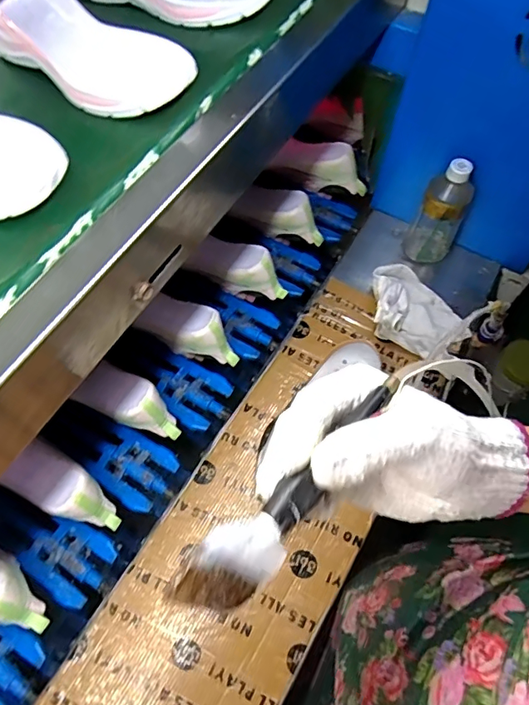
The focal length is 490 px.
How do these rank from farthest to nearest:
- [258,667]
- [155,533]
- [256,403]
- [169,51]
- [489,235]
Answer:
[489,235] > [256,403] > [155,533] > [258,667] > [169,51]

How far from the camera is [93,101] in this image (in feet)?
1.36

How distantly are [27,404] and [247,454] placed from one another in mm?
309

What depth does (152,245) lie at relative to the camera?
0.77 metres

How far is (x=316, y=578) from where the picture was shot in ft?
1.96

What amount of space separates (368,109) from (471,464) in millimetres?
708

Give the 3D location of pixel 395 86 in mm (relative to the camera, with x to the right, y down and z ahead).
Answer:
(190, -386, 710)

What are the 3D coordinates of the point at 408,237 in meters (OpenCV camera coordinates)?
(0.244, -0.194, 0.829)

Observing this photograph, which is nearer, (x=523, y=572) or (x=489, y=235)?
(x=523, y=572)

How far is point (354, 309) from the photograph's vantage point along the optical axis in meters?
0.77

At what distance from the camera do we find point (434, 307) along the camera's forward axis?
76.2 centimetres

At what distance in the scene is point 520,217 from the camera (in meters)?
0.75

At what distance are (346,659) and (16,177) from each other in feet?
1.80

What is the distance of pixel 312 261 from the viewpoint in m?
0.85

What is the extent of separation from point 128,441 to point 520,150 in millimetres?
681

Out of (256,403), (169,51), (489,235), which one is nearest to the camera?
(169,51)

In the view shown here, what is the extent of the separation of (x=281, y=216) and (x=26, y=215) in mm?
497

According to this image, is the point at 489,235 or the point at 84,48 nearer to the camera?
the point at 84,48

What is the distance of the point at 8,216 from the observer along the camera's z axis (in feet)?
1.16

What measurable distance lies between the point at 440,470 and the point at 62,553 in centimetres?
55.6

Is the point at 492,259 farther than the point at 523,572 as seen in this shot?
Yes

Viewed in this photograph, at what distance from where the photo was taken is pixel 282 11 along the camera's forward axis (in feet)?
1.56

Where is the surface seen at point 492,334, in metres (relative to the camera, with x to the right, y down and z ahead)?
(0.327, -0.026, 0.705)
